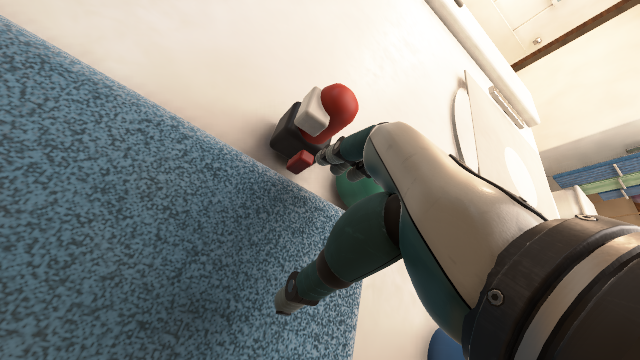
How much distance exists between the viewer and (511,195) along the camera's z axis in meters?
0.08

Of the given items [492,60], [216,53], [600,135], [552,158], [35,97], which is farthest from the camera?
[552,158]

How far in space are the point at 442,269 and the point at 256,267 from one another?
0.504 ft

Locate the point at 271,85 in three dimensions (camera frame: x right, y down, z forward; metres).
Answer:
(-0.067, -0.130, 0.345)

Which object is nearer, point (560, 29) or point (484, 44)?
point (484, 44)

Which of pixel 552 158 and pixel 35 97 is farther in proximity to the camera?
pixel 552 158

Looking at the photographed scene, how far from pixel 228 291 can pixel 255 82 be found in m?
0.26

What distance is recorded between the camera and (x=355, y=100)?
24.3cm

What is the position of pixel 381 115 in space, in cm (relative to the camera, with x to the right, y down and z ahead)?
(11.9, -12.5, 48.5)

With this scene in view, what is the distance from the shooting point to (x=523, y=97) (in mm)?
1167

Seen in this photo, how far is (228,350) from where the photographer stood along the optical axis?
164 millimetres

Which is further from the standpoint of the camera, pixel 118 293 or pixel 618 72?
pixel 618 72

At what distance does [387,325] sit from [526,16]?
3.14 meters

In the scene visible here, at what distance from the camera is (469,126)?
0.68 metres

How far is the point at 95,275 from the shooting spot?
0.459ft

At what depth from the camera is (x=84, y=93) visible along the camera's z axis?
0.542ft

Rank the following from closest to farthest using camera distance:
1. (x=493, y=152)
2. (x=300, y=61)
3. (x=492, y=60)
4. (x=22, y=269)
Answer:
(x=22, y=269), (x=300, y=61), (x=493, y=152), (x=492, y=60)

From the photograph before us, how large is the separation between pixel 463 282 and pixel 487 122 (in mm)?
891

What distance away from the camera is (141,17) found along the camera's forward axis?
26.9 cm

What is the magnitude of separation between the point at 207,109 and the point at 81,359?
0.23 m

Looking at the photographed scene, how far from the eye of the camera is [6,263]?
0.12m

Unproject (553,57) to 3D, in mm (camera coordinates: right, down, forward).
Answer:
(2209, -1159, 2368)

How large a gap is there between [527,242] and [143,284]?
7.35 inches
